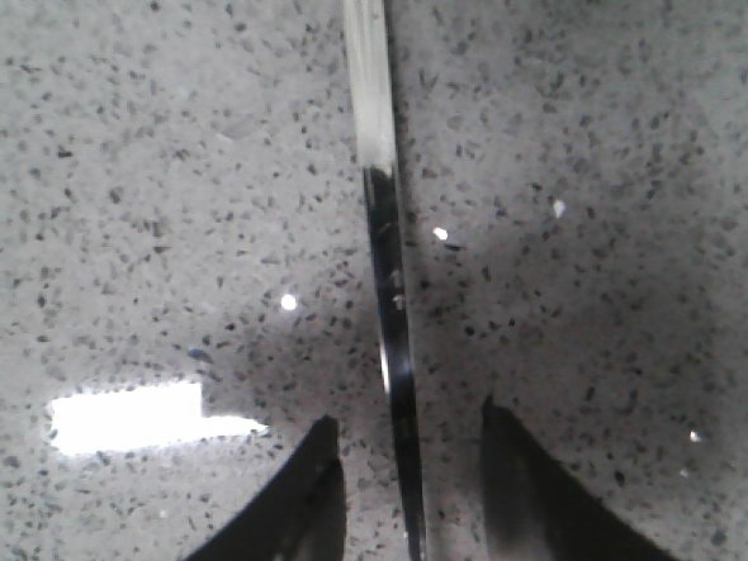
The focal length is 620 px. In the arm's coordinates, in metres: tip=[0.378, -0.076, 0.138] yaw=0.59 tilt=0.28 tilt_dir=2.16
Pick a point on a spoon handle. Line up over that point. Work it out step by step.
Spoon handle: pixel (388, 298)
Where the gripper would land: (416, 420)
Offset right in the image ≈ -0.005 m
Offset up in the image ≈ 0.028 m
Image right, in the arm's axes = (cos(yaw), sin(yaw)) = (cos(0.59), sin(0.59)) = (0.831, 0.556)
Image up, in the arm's axes = (-sin(yaw), cos(yaw)) = (-0.556, 0.831)
Move = offset right · image right + offset up · image up = -0.005 · (0.831, 0.556) + 0.028 · (-0.556, 0.831) = (-0.020, 0.020) m
New position = tip + move = (0.378, -0.076) + (-0.020, 0.020) = (0.358, -0.056) m
Distance to move = √((-0.020)² + 0.020²) = 0.028 m
Lined up before moving (within 0.02 m)? 0.028 ≥ 0.02, so no
